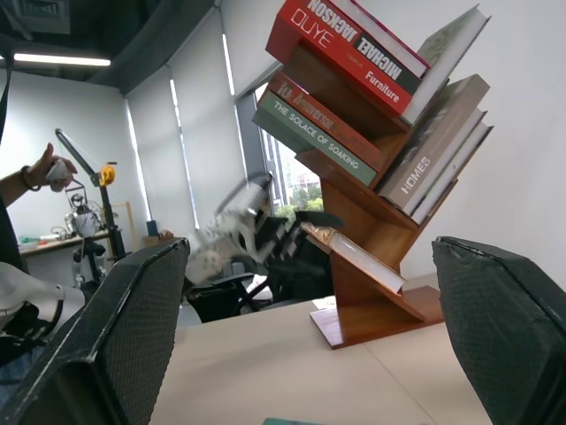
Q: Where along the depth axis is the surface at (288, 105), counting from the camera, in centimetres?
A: 54.0
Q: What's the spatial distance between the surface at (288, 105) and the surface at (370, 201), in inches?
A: 8.4
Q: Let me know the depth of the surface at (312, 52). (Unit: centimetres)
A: 52.1
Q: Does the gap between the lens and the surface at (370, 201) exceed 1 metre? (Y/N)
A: N
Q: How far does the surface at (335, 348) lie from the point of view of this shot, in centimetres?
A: 55.2
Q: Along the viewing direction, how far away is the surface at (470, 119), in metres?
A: 0.553
